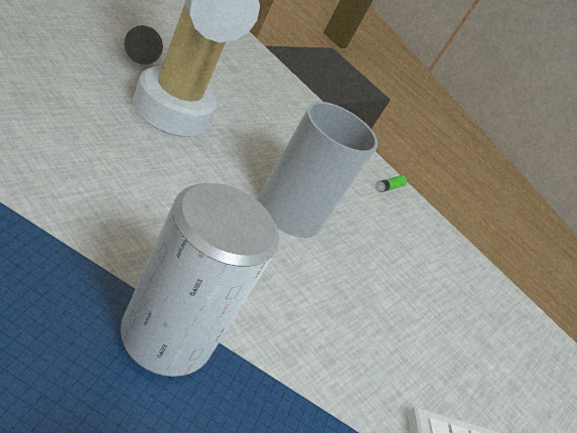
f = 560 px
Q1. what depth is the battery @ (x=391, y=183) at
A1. 67.7cm.

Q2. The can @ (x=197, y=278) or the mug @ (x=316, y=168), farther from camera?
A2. The mug.

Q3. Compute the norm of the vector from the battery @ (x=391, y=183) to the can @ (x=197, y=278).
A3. 41.4cm.

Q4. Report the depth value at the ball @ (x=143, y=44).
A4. 61.5cm.

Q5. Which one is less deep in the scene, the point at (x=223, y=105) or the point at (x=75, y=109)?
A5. The point at (x=75, y=109).

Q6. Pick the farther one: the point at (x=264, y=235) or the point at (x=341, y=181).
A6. The point at (x=341, y=181).

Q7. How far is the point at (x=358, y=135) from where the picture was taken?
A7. 53.4cm.

